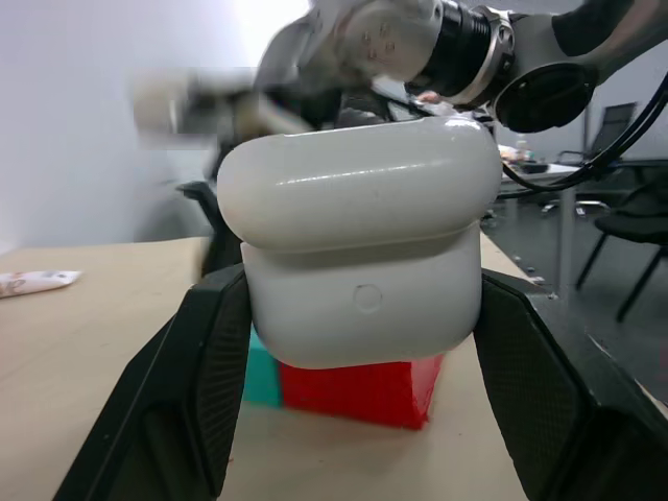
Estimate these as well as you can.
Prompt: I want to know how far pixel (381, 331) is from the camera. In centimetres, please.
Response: around 8.4 centimetres

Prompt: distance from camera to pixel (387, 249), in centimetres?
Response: around 8.3 centimetres

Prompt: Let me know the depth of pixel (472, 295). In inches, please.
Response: around 3.3 inches

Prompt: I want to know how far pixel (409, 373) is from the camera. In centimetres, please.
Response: around 19.3 centimetres

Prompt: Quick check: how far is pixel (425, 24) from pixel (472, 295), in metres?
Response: around 0.215 metres

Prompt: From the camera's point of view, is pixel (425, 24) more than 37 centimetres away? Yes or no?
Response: no

